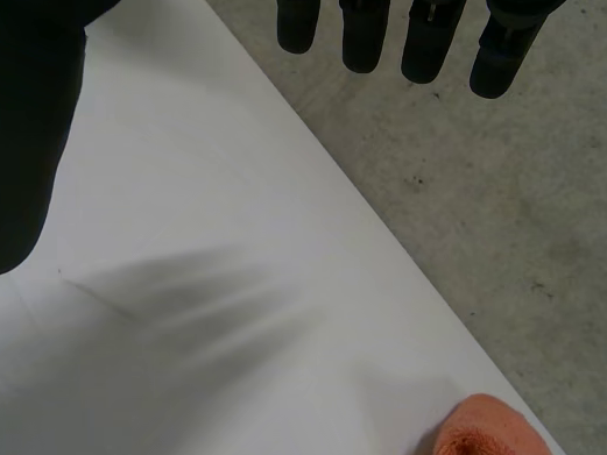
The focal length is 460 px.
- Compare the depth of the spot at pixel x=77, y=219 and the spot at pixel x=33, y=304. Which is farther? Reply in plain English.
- My answer is the spot at pixel x=77, y=219.
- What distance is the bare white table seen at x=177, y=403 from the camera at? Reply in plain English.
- Its depth is about 215 millimetres.
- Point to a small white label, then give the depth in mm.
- I don't see the small white label anywhere in the frame.
